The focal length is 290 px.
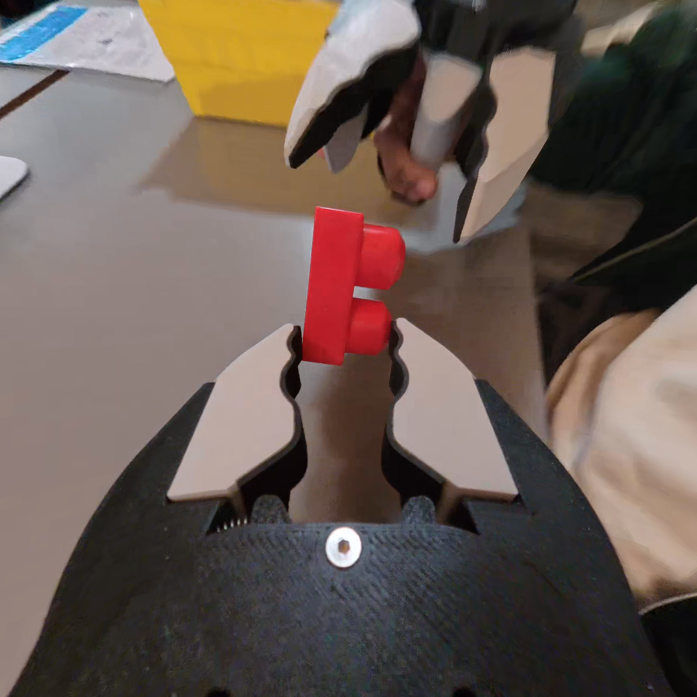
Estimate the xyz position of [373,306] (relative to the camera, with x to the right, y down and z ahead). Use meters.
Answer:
(0.011, -0.019, 0.132)

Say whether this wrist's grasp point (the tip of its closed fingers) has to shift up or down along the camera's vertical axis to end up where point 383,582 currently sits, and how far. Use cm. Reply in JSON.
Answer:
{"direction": "down", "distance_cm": 4.6}

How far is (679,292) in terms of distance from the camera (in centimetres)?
25.0

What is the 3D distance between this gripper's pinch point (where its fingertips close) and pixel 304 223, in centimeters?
16.6

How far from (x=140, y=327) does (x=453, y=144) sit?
0.242 m

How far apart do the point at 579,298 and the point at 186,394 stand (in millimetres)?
372

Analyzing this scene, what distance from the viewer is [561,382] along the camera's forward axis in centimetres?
26.8

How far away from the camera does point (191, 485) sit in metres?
0.064

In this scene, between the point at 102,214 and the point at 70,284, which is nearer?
the point at 70,284

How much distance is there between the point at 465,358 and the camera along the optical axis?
8.16 inches

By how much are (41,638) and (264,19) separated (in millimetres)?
388

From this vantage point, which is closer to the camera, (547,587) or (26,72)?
(547,587)

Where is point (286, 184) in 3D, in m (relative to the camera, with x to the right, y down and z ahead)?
(-0.062, -0.163, 0.291)

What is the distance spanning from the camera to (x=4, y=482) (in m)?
0.167

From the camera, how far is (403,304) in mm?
228

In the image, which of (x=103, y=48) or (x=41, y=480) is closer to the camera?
(x=41, y=480)

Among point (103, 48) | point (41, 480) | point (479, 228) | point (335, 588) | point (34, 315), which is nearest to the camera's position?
point (335, 588)

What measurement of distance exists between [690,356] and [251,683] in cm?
29.0

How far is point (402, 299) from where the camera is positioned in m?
0.231

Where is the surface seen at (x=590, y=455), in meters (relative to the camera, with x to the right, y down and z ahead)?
(0.169, 0.074, 0.204)

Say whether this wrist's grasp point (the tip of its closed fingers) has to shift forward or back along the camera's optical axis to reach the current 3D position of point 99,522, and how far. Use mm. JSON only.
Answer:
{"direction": "back", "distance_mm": 87}

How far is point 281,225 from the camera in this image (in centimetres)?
26.6

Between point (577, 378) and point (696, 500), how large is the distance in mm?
103

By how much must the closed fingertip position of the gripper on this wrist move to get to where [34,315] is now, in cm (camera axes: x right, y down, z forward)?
(-23.1, -1.5, 7.2)

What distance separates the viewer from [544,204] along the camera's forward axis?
1.355m

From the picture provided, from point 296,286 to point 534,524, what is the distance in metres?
0.210

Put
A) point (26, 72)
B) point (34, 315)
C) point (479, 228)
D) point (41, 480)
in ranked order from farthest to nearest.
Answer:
point (26, 72)
point (34, 315)
point (41, 480)
point (479, 228)
